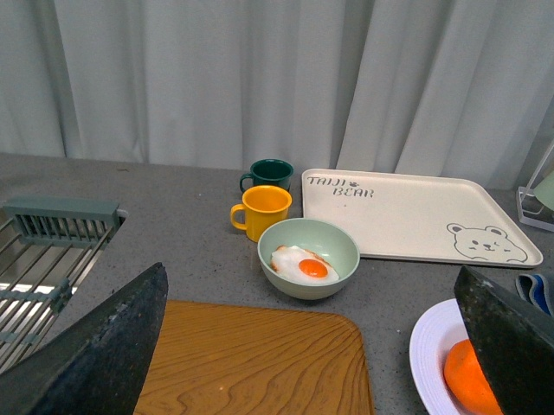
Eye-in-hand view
By my estimate, pixel [350, 384] is 34.4 cm from the camera.
Pixel [324, 159] is at a depth of 72.5 cm.
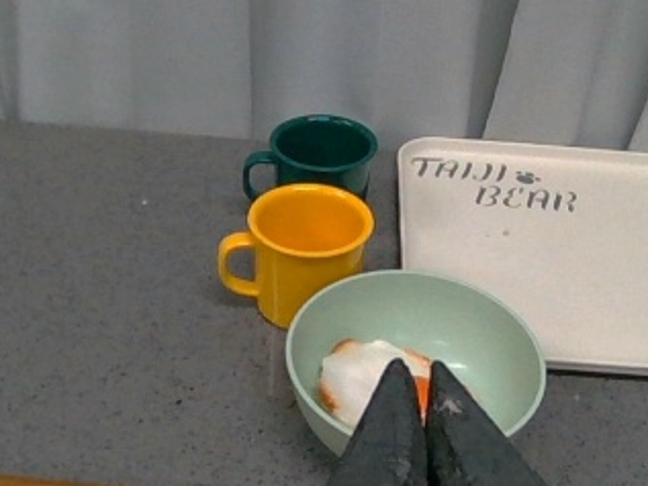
By my estimate, pixel [442, 248] is 58.9 cm from the camera.
Pixel [174, 139] is at a depth of 71.1 cm.
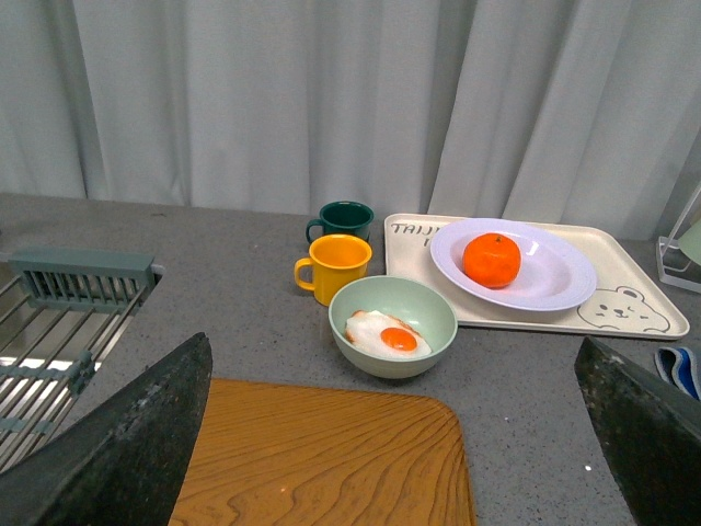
By my estimate, pixel [233, 358] is 46.5 cm from the camera.
Pixel [631, 356] is at a depth of 50.4 cm.
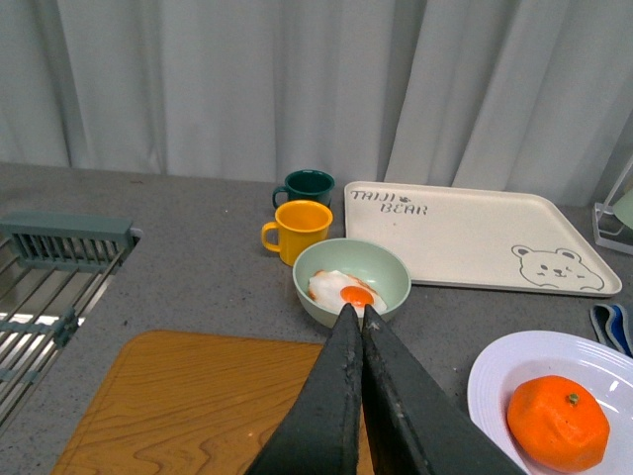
By my estimate, pixel [239, 200] is 68.2 cm from the camera.
Pixel [292, 218] is at a depth of 54.4 cm.
